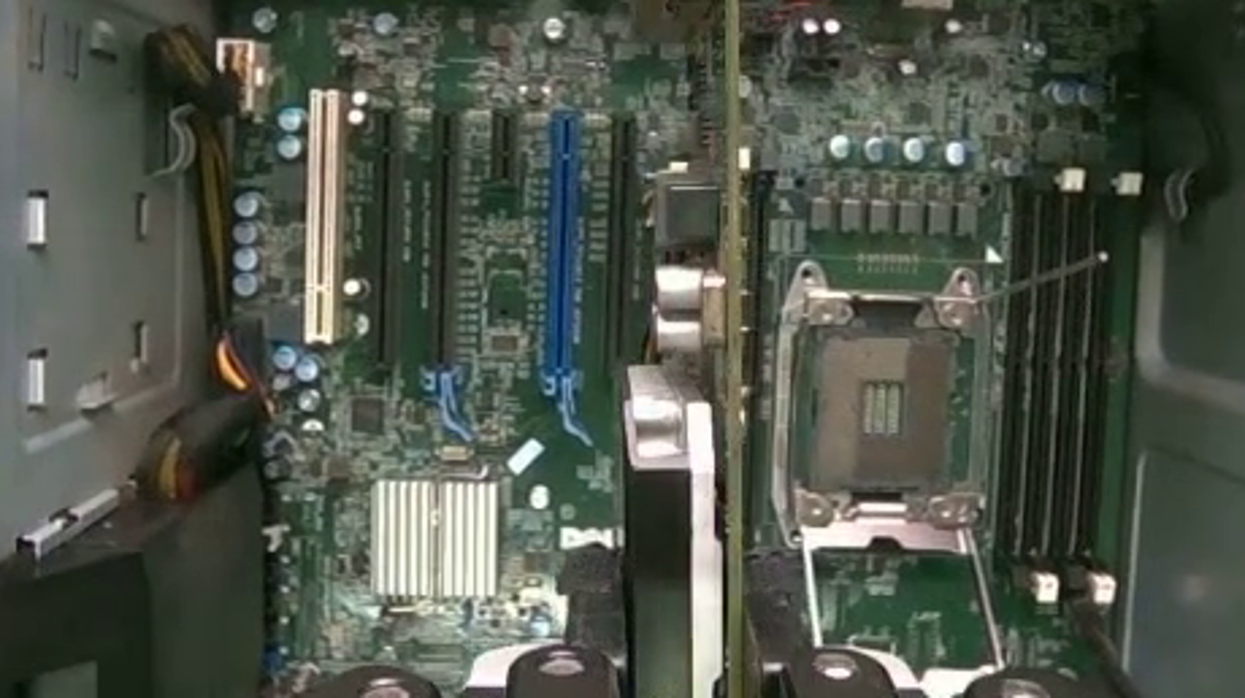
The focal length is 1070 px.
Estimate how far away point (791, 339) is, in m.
0.380
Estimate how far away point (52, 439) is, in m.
0.264
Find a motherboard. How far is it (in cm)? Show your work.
Location: (474, 174)
Endpoints: (266, 331), (1126, 297)
Size in the image = √((1126 - 266)² + (331 - 297)²) = 861 px
Actual size ≈ 30.8 cm
Depth = focal length · actual size / size in the image = 1070 · 30.8 / 861 = 38.3 cm
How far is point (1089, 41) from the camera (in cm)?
38.0
